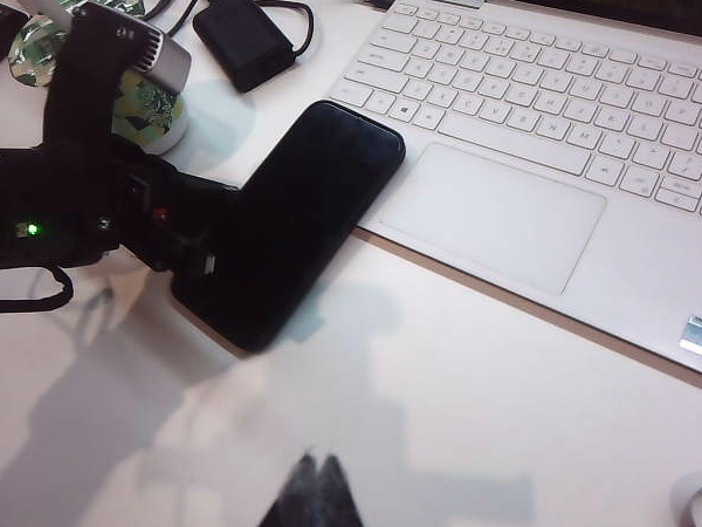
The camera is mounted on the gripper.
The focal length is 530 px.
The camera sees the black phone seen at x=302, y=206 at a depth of 332 mm.
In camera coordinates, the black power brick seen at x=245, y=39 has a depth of 416 mm.
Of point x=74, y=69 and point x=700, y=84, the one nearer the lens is point x=74, y=69.
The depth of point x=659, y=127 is 310 mm.
